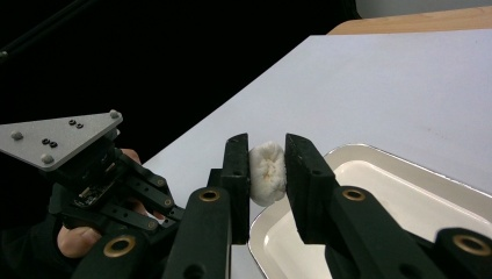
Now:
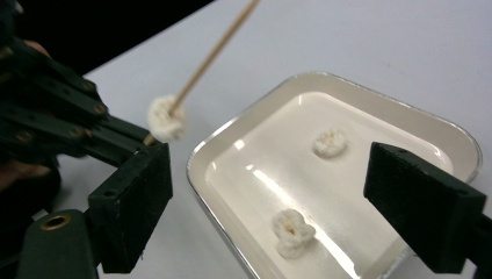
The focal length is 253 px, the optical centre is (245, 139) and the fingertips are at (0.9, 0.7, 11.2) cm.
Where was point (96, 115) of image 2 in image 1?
[166, 208]
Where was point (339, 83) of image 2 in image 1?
[378, 153]
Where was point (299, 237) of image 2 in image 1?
out of view
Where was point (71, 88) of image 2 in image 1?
[149, 186]
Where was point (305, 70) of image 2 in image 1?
[346, 141]
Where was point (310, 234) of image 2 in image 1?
out of view
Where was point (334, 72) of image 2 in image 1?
[373, 143]
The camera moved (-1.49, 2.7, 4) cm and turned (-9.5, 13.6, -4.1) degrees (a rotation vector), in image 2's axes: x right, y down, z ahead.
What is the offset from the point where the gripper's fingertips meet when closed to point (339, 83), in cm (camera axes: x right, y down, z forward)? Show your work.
In image 1: (378, 153)
Lens distortion: small
With the camera's turn undone = (378, 153) rotated by (9.5, -13.6, 4.1) degrees = (309, 118)
Disparity in y = 118 - 83 = 35 px
Pixels from centre = 118 - 139 = -21 px
Depth = (focal length * move down - pixels from centre * move ahead) / disparity = (253 * 2.7 - (-21) * 4) / 35 = (683.1 - (-84)) / 35 = 767.1 / 35 = 21.9 cm
Right of the camera = (x - centre x) * depth / focal length = (339 - 245) * 21.9 / 253 = 8.1 cm
Down from the camera = (y - centre y) * depth / focal length = (83 - 139) * 21.9 / 253 = -4.8 cm
Offset = (right, down, depth) - fingertips = (8.1, -4.8, 21.9) - (0.9, 0.7, 11.2) = (7.2, -5.5, 10.7) cm
Is that point where the fingertips would close? no
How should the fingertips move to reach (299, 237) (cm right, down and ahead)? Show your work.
In image 1: out of view, so can't triangulate
Depth by eye ~ 14.4 cm
Right of the camera = (x - centre x) * depth / focal length = (299 - 245) * 14.4 / 253 = 3.1 cm
Down from the camera = (y - centre y) * depth / focal length = (237 - 139) * 14.4 / 253 = 5.6 cm
Offset = (right, down, depth) - fingertips = (3.1, 5.6, 14.4) - (0.9, 0.7, 11.2) = (2.2, 4.9, 3.2) cm
Is that point where the fingertips would close? no
